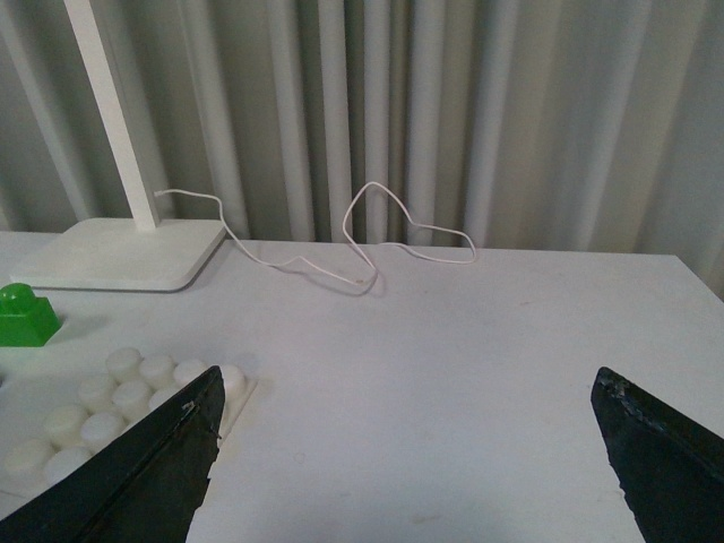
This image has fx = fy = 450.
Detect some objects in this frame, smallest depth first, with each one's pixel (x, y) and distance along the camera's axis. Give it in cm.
green plastic block: [26, 319], 39.9 cm
white lamp stand: [143, 252], 53.3 cm
gray curtain: [554, 125], 54.4 cm

